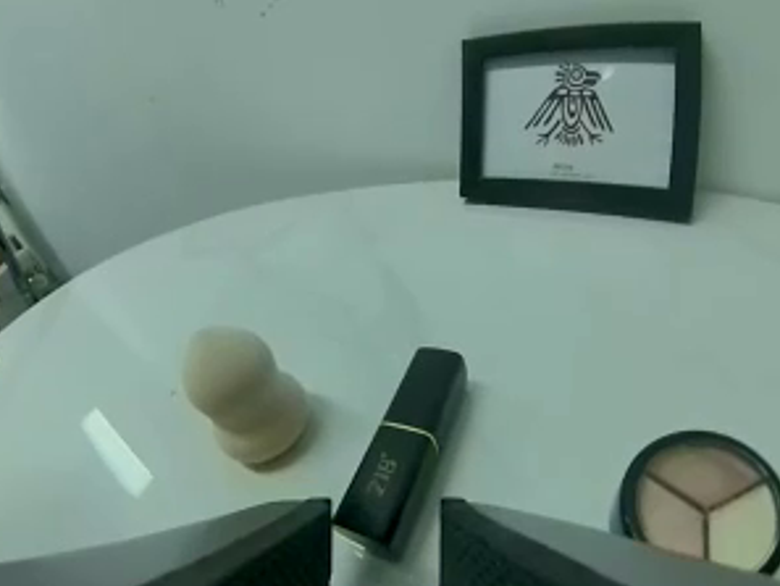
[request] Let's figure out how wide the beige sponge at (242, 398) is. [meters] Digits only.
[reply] 0.032
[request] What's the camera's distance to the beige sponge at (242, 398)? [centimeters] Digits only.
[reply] 13.3
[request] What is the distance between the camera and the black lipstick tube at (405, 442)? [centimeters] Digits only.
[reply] 12.2
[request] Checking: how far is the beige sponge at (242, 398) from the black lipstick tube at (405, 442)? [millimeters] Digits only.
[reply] 58
